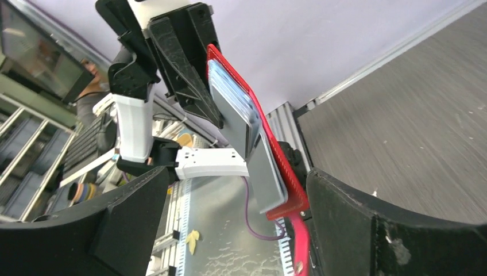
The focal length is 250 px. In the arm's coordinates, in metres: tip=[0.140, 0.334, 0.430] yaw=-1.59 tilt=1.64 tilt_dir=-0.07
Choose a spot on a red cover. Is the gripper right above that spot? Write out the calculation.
Red cover: pixel (296, 204)
Where the gripper would land: (279, 204)
Gap right in the image ≈ 0.006 m
Gap up in the image ≈ 0.005 m
Image right, in the arm's axes = (cos(yaw), sin(yaw)) = (cos(-1.59), sin(-1.59)) = (-0.019, -1.000)
Image up, in the arm's axes = (-sin(yaw), cos(yaw)) = (1.000, -0.019)
Move = gap right · image right + gap up · image up = 0.006 · (-0.019, -1.000) + 0.005 · (1.000, -0.019) = (0.005, -0.006) m
Goal = tip + move = (0.140, 0.334) + (0.005, -0.006) = (0.145, 0.328) m
Length of the move = √(0.005² + (-0.006)²) = 0.008 m
Lined up (within 0.02 m)? 0.008 < 0.02, so yes
